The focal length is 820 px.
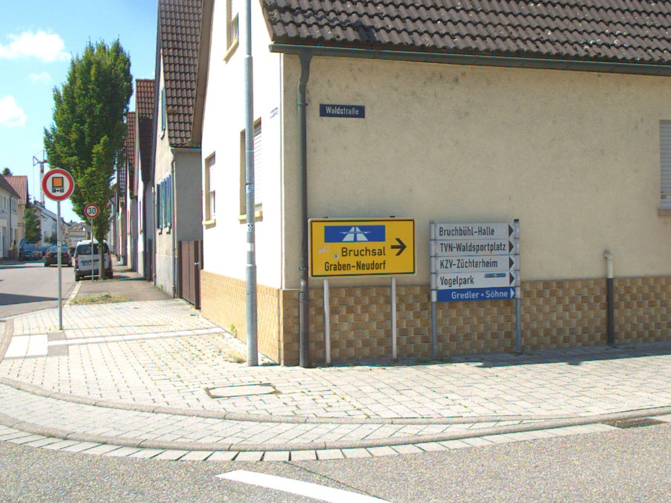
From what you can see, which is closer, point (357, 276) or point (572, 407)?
point (572, 407)

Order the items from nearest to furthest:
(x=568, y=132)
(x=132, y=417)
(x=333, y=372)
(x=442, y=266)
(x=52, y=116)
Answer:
(x=132, y=417) < (x=333, y=372) < (x=442, y=266) < (x=568, y=132) < (x=52, y=116)

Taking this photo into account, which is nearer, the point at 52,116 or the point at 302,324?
the point at 302,324

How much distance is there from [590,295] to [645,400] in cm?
342

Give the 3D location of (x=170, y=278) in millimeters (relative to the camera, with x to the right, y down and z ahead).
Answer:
(-5094, 786, 25371)

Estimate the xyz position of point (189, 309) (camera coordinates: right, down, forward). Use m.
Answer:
(-3.46, 1.32, 19.48)

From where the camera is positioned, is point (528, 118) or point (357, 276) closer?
point (357, 276)

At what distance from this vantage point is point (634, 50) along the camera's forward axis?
11476mm

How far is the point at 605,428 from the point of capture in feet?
23.5

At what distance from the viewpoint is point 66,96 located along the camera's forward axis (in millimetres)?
34972

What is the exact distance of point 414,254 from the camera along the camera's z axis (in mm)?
10351

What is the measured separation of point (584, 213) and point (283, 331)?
4.55 metres

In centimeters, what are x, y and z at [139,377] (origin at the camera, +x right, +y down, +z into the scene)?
(-230, 140, 965)

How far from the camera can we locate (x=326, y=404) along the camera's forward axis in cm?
792

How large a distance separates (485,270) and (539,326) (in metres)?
1.15

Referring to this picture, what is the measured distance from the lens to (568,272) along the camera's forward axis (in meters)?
11.3

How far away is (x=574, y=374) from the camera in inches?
367

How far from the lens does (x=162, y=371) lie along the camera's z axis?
10.2 m

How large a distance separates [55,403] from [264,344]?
350cm

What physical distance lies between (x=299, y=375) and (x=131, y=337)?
550 centimetres

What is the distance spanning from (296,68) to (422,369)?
3.86 m

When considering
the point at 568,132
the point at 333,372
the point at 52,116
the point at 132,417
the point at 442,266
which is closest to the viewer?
the point at 132,417

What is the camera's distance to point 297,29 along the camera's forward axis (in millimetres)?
9957
